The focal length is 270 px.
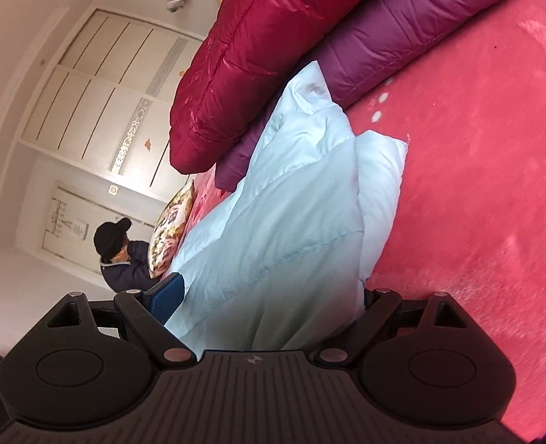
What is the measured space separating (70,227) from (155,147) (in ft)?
4.010

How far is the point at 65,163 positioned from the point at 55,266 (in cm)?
110.5

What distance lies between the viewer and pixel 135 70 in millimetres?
1926

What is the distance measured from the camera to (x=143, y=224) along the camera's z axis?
226.2 cm

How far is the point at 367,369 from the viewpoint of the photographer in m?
0.052

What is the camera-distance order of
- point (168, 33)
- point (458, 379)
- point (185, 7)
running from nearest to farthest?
point (458, 379) → point (185, 7) → point (168, 33)

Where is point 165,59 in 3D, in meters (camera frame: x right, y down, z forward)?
(-1.014, -1.541, 2.012)

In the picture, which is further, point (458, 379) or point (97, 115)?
point (97, 115)

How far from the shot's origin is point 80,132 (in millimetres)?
1804

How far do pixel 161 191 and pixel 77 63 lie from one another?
1655mm

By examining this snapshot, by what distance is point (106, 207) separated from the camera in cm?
215.5

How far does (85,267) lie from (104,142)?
128.4 cm

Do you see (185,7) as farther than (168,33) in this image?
No

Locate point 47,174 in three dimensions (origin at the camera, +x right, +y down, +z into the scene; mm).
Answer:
(-2162, -457, 1819)

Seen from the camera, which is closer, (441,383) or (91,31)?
(441,383)

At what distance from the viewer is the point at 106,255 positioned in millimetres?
1217

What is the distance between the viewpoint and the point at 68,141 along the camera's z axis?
5.804 feet

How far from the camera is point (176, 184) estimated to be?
7.085ft

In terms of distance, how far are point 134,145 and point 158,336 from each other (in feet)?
7.760

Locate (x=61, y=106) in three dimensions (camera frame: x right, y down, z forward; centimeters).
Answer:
(-196.8, -108.3, 169.3)

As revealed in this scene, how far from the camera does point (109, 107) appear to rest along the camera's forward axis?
1.883m

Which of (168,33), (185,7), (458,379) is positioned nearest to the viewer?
(458,379)

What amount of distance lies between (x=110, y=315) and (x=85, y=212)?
2695 millimetres
